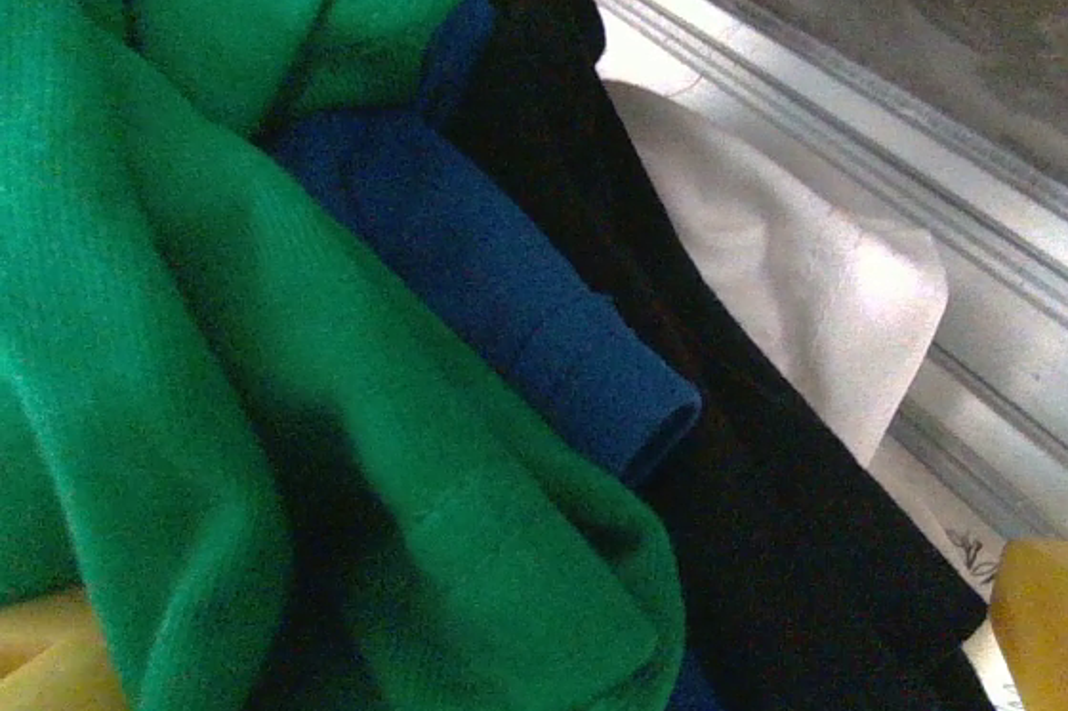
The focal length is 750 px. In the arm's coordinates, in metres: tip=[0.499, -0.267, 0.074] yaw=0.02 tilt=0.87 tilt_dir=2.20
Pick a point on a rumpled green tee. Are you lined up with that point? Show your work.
Rumpled green tee: pixel (229, 317)
Where the gripper would land if lowered straight down: (625, 580)
Error right in the image ≈ -0.009 m
Error up in the image ≈ 0.027 m
Image right, in the arm's axes = (cos(yaw), sin(yaw)) = (cos(0.02), sin(0.02)) = (1.000, 0.020)
Image up, in the arm's axes = (-sin(yaw), cos(yaw)) = (-0.020, 1.000)
Move = error right × image right + error up × image up = -0.009 × (1.000, 0.020) + 0.027 × (-0.020, 1.000) = (-0.010, 0.027) m
Target = tip + move = (0.499, -0.267) + (-0.010, 0.027) = (0.489, -0.240) m
Distance to move = √((-0.010)² + 0.027²) = 0.029 m
Lined up (within 0.02 m)? 0.029 ≥ 0.02, so no
